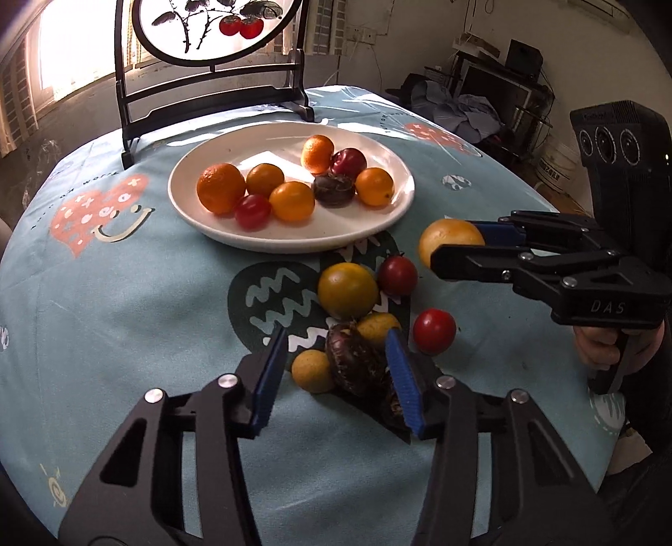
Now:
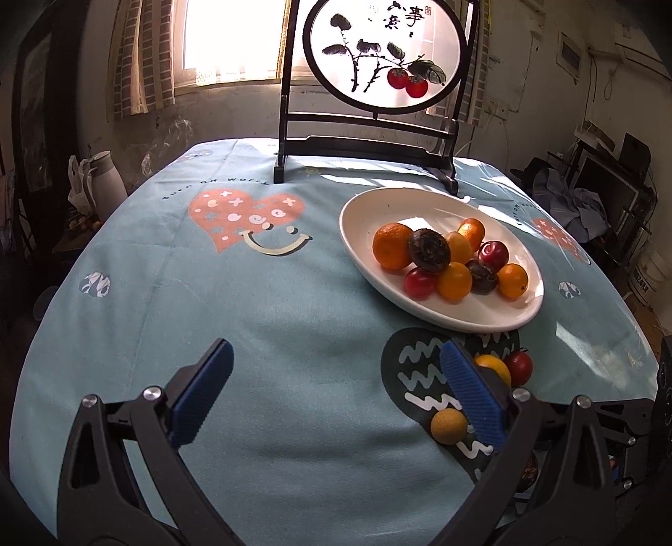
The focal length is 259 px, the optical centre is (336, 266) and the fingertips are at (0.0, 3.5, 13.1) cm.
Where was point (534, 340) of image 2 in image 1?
[416, 241]
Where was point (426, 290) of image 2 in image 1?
[255, 219]
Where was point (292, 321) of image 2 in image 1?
[138, 298]
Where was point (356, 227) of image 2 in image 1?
[191, 182]
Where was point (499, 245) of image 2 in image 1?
[351, 152]
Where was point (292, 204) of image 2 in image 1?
[136, 184]
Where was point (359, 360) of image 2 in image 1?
[206, 316]
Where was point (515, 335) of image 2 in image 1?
[389, 241]
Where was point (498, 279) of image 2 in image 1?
[354, 188]
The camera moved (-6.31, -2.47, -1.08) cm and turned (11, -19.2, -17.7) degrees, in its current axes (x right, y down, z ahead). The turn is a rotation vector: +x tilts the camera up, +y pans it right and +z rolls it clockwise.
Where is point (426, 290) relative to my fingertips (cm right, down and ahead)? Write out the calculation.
Match in image 1: (255, 219)
Lens distortion: too large to triangulate
Estimated depth ~ 22.2 cm
Right of the camera ~ 8.1 cm
Down from the camera ~ 2.2 cm
From the fingertips = (right, down, depth) - fingertips = (8.1, 2.2, 22.2) - (0.0, 3.5, 13.1) = (8.1, -1.3, 9.1) cm
Between the fingers? no
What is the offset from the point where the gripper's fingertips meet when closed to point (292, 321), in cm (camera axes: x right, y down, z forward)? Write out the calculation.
Match in image 1: (138, 298)
Lens distortion: too large to triangulate
Estimated depth ~ 20.3 cm
Right of the camera = (x - centre x) * depth / focal length = (292 - 336) * 20.3 / 259 = -3.4 cm
Down from the camera = (y - centre y) * depth / focal length = (321 - 266) * 20.3 / 259 = 4.3 cm
From the fingertips = (right, down, depth) - fingertips = (-3.4, 4.3, 20.3) - (0.0, 3.5, 13.1) = (-3.4, 0.8, 7.2) cm
Between the fingers? no
